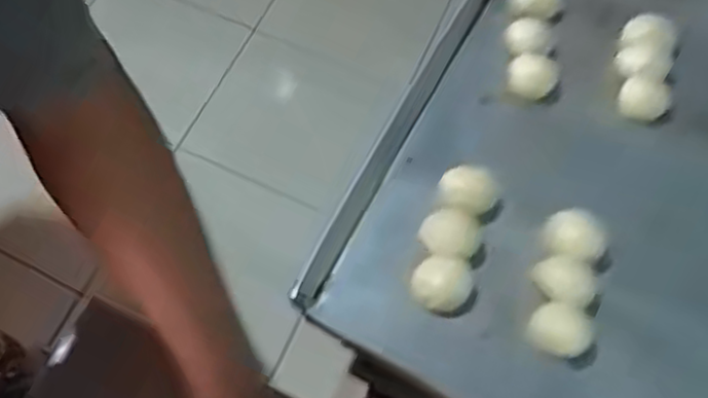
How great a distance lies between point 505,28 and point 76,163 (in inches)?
16.35

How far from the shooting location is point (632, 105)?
658mm

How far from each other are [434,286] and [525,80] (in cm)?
21.0

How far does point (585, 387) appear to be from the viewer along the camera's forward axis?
1.844 ft

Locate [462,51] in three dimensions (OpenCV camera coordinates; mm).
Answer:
(85, -123, 648)

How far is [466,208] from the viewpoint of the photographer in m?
0.558

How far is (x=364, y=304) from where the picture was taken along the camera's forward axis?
1.719 ft

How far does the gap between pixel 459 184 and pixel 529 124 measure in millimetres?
98

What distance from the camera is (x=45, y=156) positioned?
1.241 ft

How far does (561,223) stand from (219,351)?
0.280 metres

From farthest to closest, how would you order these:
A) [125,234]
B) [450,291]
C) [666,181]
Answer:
[666,181], [450,291], [125,234]

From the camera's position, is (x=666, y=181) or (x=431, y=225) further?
(x=666, y=181)

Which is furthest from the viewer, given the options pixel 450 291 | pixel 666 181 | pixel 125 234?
pixel 666 181

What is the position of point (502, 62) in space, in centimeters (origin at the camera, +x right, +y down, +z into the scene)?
(11.7, -11.3, 65.0)

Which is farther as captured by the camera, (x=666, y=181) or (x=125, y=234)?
(x=666, y=181)

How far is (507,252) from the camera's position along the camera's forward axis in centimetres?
60.2

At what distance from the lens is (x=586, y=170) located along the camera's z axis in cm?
62.6

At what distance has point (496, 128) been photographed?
629 millimetres

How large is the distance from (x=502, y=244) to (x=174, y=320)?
280mm

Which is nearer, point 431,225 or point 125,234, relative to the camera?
point 125,234

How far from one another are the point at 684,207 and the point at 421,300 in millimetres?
225

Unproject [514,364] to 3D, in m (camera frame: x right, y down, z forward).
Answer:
(0.105, 0.114, 0.557)

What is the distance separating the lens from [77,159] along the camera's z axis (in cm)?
37.7
